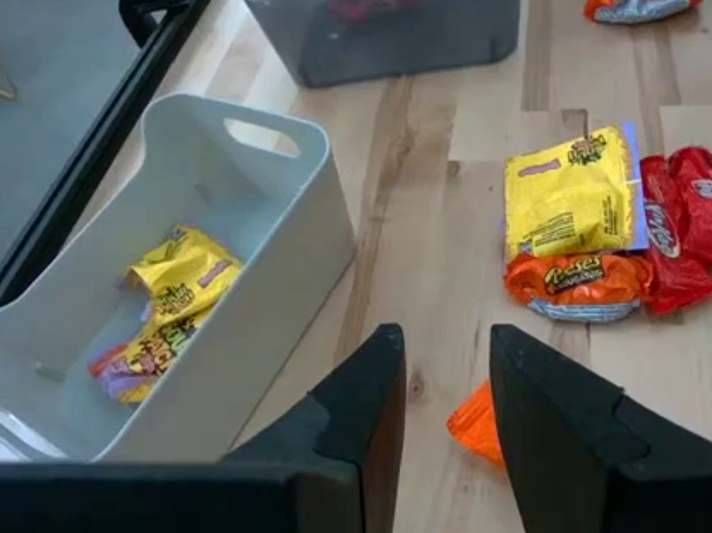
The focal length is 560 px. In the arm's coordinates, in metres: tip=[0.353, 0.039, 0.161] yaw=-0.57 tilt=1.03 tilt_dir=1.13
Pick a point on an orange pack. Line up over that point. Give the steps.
Orange pack: pixel (585, 287)
Where the gripper would land: (502, 529)
Gap right in the picture ≈ 0.054 m
Gap up in the picture ≈ 0.102 m
Picture right, in the arm's axes = (cos(yaw), sin(yaw)) = (cos(-0.57), sin(-0.57)) = (0.842, -0.540)
Picture up, in the arm's axes = (-sin(yaw), cos(yaw)) = (0.540, 0.842)
Move = gap right × picture right + gap up × picture up = 0.054 × (0.842, -0.540) + 0.102 × (0.540, 0.842) = (0.101, 0.057) m
New position = tip + move = (0.353, 0.039) + (0.101, 0.057) = (0.454, 0.096) m
Length of the move = √(0.101² + 0.057²) = 0.116 m
Lined up to begin with (within 0.02 m)? 0.116 ≥ 0.02, so no
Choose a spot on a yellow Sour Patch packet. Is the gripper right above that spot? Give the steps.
Yellow Sour Patch packet: pixel (573, 194)
Where the gripper would land: (502, 529)
Gap right in the picture ≈ 0.058 m
Gap up in the picture ≈ 0.155 m
Picture right, in the arm's axes = (cos(yaw), sin(yaw)) = (cos(-0.57), sin(-0.57)) = (0.842, -0.540)
Picture up, in the arm's axes = (-sin(yaw), cos(yaw)) = (0.540, 0.842)
Move = gap right × picture right + gap up × picture up = 0.058 × (0.842, -0.540) + 0.155 × (0.540, 0.842) = (0.133, 0.099) m
New position = tip + move = (0.353, 0.039) + (0.133, 0.099) = (0.486, 0.138) m
Length of the move = √(0.133² + 0.099²) = 0.166 m
Lined up (within 0.02 m)? 0.166 ≥ 0.02, so no
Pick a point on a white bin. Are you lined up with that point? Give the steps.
White bin: pixel (2, 359)
Where the gripper would land: (502, 529)
Gap right in the picture ≈ -0.250 m
Gap up in the picture ≈ 0.082 m
Picture right, in the arm's axes = (cos(yaw), sin(yaw)) = (cos(-0.57), sin(-0.57)) = (0.842, -0.540)
Picture up, in the arm's axes = (-sin(yaw), cos(yaw)) = (0.540, 0.842)
Move = gap right × picture right + gap up × picture up = -0.250 × (0.842, -0.540) + 0.082 × (0.540, 0.842) = (-0.166, 0.204) m
New position = tip + move = (0.353, 0.039) + (-0.166, 0.204) = (0.187, 0.243) m
Length of the move = √((-0.166)² + 0.204²) = 0.263 m
Lined up (within 0.02 m)? 0.263 ≥ 0.02, so no
